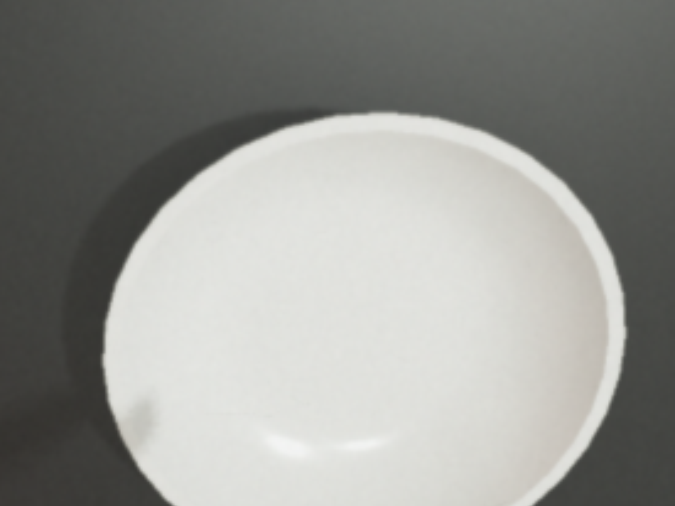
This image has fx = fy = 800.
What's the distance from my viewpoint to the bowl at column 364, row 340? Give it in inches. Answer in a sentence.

In camera coordinates, the bowl at column 364, row 340 has a depth of 7.4 in.

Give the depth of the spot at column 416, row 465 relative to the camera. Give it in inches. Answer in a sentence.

From the viewpoint of this photo, the spot at column 416, row 465 is 7.8 in away.

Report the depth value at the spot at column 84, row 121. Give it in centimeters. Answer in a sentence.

The spot at column 84, row 121 lies at roughly 16.5 cm from the camera.

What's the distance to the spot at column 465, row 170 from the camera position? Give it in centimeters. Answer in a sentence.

Relative to the camera, the spot at column 465, row 170 sits at a depth of 16.5 cm.

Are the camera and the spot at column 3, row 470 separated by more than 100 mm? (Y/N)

Y.

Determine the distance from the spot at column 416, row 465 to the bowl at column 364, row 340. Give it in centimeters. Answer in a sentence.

The 3D distance between the spot at column 416, row 465 and the bowl at column 364, row 340 comes to 3.4 cm.

